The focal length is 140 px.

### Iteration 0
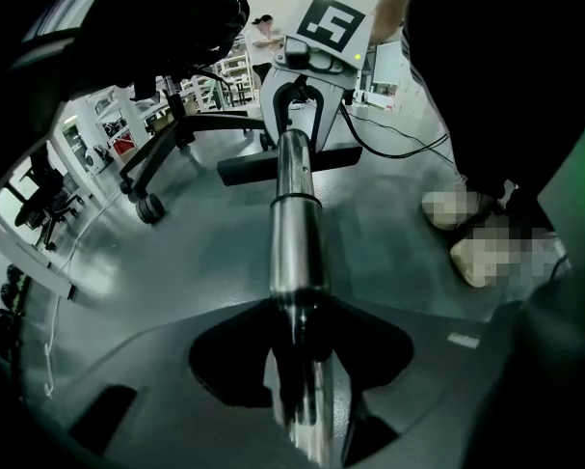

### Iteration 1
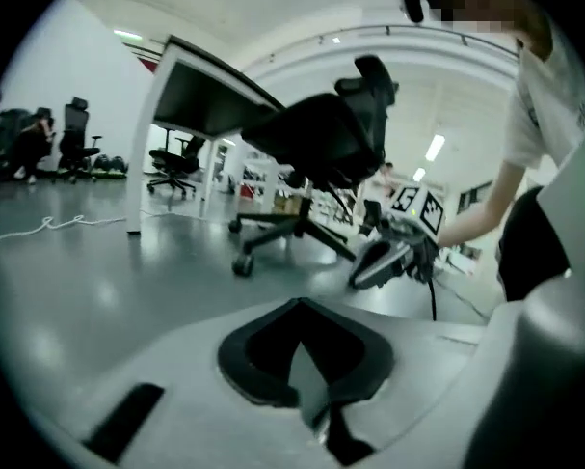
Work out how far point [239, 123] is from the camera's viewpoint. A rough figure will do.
It's about 0.90m away.

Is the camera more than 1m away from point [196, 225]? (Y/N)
N

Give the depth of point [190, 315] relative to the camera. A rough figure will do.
0.22m.

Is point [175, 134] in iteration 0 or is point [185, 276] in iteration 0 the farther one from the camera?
Point [175, 134] in iteration 0 lies farther out.

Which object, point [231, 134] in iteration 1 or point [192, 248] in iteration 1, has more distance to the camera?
It's point [231, 134] in iteration 1.

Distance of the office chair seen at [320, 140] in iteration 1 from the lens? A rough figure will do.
Somewhere near 0.41m.

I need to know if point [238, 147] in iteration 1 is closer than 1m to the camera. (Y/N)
N

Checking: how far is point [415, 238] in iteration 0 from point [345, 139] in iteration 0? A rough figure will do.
Around 0.46m.

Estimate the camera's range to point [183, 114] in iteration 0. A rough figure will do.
It's about 0.33m away.

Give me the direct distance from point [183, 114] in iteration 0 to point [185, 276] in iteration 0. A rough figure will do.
About 0.52m, straight-line.

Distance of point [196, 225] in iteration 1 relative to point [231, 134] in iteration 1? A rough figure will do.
I get 0.97m.

